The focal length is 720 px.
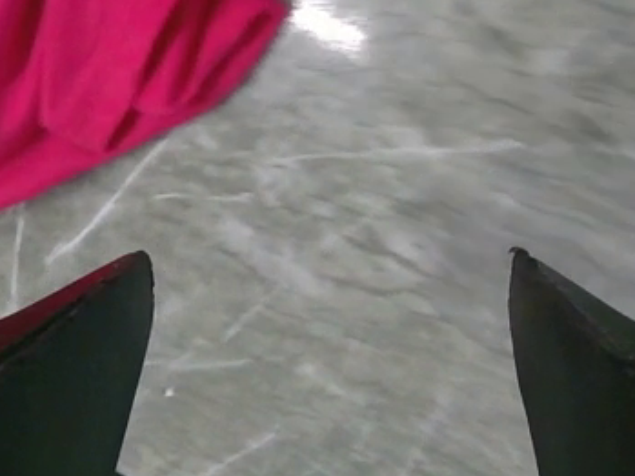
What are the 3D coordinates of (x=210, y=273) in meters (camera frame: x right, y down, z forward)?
(-0.045, 0.015, 0.309)

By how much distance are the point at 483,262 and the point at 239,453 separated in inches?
6.41

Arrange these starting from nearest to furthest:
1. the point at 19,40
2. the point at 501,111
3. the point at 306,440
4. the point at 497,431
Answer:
the point at 501,111, the point at 19,40, the point at 497,431, the point at 306,440

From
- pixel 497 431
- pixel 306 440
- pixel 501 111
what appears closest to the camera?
pixel 501 111

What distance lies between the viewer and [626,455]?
0.277ft

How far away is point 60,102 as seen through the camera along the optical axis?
270 millimetres

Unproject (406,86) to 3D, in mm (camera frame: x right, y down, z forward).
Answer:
(31, -52, 241)

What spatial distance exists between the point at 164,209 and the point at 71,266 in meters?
0.07

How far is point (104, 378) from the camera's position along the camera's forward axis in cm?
12.5

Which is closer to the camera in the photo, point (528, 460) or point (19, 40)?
point (19, 40)

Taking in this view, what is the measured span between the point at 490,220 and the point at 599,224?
0.121ft

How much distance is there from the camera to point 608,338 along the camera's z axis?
0.10 meters

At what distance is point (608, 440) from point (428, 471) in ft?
0.77

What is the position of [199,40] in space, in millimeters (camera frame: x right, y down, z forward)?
(-40, -67, 242)

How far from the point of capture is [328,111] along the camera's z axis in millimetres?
256

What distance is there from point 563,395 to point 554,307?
14 millimetres

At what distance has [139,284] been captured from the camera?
0.465 feet

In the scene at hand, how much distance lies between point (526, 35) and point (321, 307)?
136 mm

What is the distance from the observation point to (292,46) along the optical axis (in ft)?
0.82

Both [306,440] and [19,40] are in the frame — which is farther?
[306,440]

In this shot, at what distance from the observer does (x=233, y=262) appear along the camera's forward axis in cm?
30.2

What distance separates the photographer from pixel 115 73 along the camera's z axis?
25.7 centimetres

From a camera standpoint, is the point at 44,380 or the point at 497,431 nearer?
the point at 44,380
